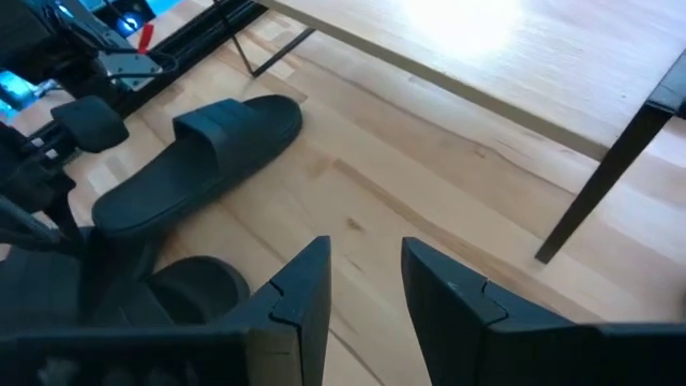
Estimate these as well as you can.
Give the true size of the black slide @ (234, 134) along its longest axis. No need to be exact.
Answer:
24 cm
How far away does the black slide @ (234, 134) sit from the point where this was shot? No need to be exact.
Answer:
36 cm
